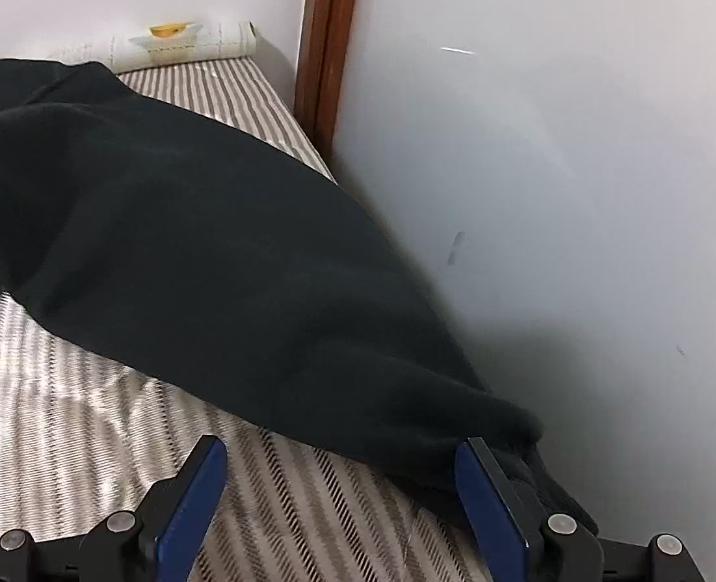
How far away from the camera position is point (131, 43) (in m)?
0.339

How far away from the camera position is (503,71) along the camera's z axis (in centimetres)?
24.2

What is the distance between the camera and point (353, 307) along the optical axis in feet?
0.449

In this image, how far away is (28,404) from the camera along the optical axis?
119 mm

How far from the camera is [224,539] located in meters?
0.102

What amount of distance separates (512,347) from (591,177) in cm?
14.3

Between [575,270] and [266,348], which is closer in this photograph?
[266,348]

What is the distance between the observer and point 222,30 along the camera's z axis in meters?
0.377

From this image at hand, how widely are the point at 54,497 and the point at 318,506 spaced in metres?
0.098

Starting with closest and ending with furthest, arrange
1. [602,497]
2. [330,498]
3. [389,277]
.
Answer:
[330,498]
[389,277]
[602,497]

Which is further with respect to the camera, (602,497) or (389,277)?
(602,497)

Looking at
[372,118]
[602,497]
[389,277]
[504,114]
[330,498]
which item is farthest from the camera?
[372,118]

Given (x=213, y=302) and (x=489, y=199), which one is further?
(x=489, y=199)

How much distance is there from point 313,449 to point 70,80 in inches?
14.20

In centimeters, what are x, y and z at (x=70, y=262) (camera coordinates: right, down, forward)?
(-12.1, -1.6, 13.9)

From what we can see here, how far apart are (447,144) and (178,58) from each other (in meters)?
0.315

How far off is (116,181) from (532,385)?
11.38 inches

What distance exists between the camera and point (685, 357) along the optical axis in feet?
0.519

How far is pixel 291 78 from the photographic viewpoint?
20.26 inches

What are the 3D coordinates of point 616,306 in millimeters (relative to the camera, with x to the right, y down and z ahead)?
(151, 4, 200)

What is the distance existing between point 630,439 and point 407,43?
14.76 inches

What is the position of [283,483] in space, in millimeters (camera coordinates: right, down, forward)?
(-24, 62, 119)

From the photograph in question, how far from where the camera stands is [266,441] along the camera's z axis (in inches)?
5.03
